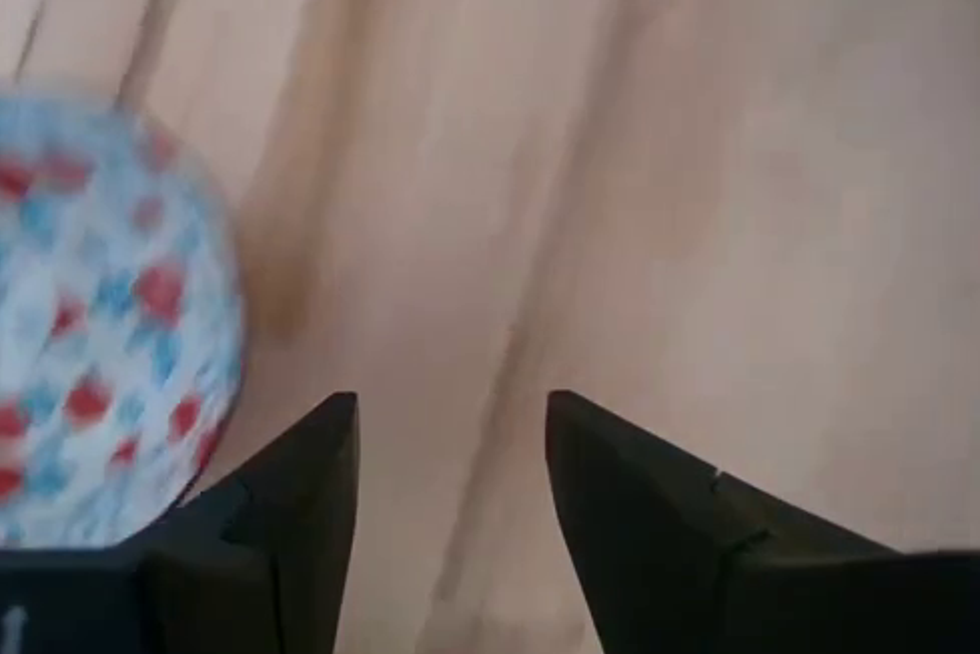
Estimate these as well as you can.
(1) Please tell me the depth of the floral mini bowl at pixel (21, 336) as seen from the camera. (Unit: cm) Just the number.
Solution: 18.7
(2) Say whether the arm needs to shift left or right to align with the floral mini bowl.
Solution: left
